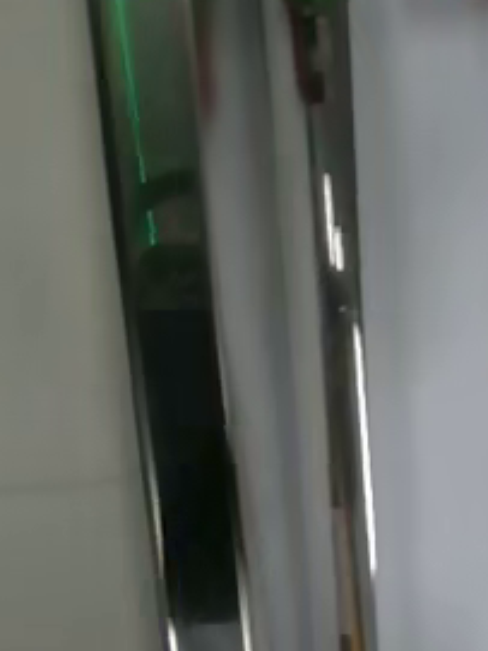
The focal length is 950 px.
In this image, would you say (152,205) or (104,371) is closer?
(152,205)

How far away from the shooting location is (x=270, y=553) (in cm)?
13.2

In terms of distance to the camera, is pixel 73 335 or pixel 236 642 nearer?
pixel 236 642

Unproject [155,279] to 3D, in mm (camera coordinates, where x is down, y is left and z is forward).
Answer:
(-5, 10, 110)

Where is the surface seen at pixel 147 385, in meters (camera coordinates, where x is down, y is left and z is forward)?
(0.007, 0.011, 0.113)

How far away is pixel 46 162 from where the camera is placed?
0.139 metres

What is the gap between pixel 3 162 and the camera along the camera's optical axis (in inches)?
5.49

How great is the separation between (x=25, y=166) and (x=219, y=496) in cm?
5.7

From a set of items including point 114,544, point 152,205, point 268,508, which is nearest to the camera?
point 152,205

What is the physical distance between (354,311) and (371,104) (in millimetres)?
30

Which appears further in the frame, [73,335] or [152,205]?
[73,335]

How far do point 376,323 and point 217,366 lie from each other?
3.6cm

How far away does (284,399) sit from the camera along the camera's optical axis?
13.5 centimetres

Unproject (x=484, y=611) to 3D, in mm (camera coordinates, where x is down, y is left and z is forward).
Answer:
(45, -38, 151)

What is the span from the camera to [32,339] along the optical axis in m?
0.147

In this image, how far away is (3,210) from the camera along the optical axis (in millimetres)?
142

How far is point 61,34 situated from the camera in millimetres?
133

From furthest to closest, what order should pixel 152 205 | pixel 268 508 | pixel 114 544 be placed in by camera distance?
pixel 114 544, pixel 268 508, pixel 152 205

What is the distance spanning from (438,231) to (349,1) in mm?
35

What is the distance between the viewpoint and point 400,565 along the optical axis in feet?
0.493

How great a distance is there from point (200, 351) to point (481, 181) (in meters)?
0.050

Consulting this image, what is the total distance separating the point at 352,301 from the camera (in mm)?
138
